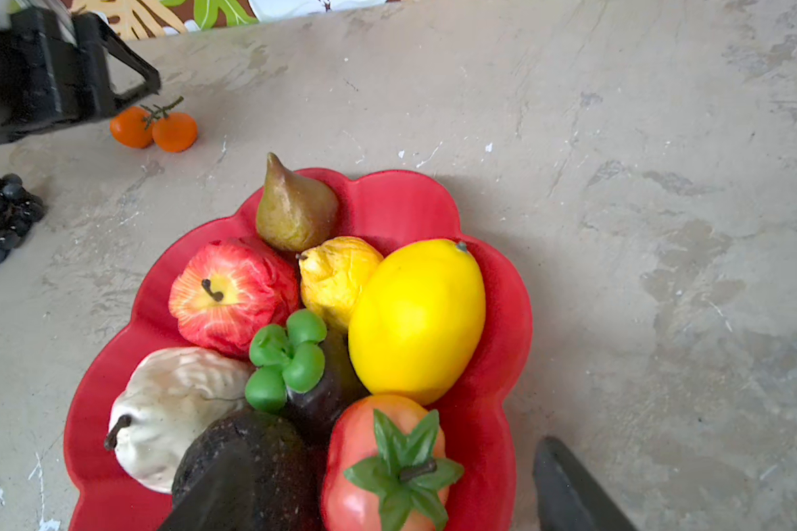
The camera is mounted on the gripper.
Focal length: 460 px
### Along the direction of approach, how far does the green calyx located at (405, 474) lie ahead of the tips, in centimeters?
around 5.3 cm

### Would the gripper still be short of the red scalloped fruit bowl located at (397, 210) after advancing 30 cm in the direction it points? (yes/no)
no

### The red apple located at (234, 291) and the dark avocado located at (284, 519), which one is more close to the robot fingers?
the dark avocado

